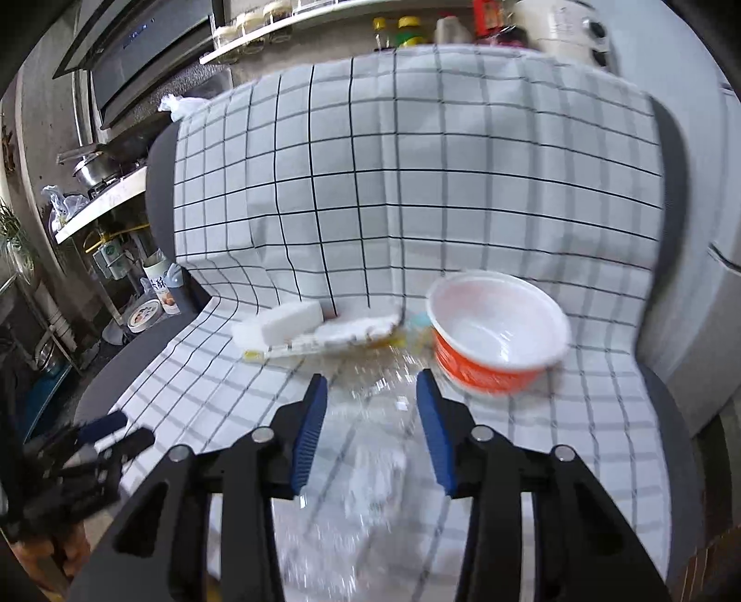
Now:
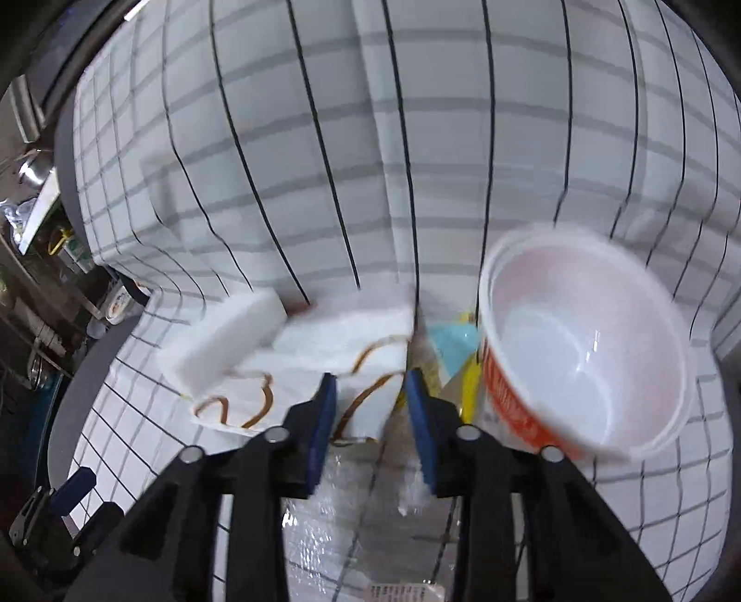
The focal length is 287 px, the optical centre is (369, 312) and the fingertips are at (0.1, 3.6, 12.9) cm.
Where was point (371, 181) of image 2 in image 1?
[382, 245]
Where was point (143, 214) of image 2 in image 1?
[240, 236]
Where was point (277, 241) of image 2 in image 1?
[327, 272]
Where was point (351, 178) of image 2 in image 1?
[372, 242]
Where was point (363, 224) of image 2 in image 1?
[375, 268]
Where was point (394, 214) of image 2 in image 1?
[393, 265]
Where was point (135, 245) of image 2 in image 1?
[222, 256]
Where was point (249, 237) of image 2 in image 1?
[310, 267]
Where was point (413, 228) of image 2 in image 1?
[403, 273]
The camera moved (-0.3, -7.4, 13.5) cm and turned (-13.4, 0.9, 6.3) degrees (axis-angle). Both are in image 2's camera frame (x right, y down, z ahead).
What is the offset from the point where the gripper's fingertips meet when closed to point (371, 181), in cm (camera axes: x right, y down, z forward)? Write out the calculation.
Same point in image 1: (382, 245)
Lens distortion: too large to triangulate
Depth ≈ 15.6 cm
Right of the camera ≈ 0.1 cm
Down from the camera ≈ -7.7 cm
From the fingertips = (right, down, depth) - fingertips = (0.1, -7.7, 15.6) - (0.1, 3.6, 12.9) = (0.0, -11.3, 2.7) cm
Between the fingers? no
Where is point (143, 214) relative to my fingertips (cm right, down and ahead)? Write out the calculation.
Same point in image 1: (240, 236)
Lens distortion: too large to triangulate
Depth ≈ 17.1 cm
Right of the camera ≈ -18.7 cm
Down from the camera ≈ -8.2 cm
From the fingertips = (right, down, depth) - fingertips = (-18.7, -8.2, 17.1) - (0.1, 3.6, 12.9) = (-18.8, -11.8, 4.2) cm
Between the fingers? no
